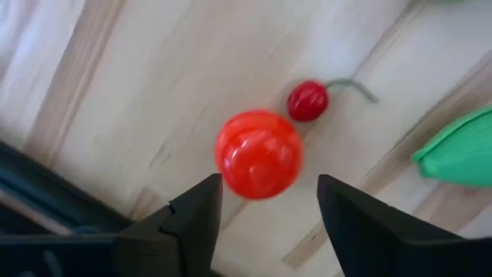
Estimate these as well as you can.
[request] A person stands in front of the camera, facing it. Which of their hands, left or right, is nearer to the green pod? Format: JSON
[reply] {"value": "left"}
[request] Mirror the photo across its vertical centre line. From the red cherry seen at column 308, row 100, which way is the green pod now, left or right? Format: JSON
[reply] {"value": "left"}
